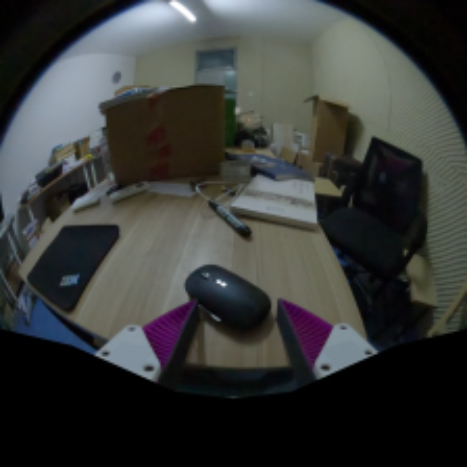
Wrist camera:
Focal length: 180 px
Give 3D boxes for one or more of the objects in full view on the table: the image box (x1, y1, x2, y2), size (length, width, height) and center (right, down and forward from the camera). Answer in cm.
1. black computer mouse: [186, 265, 271, 329], [9.4, 4.7, 3.4], [-0.9, 7.2, 18.9] cm

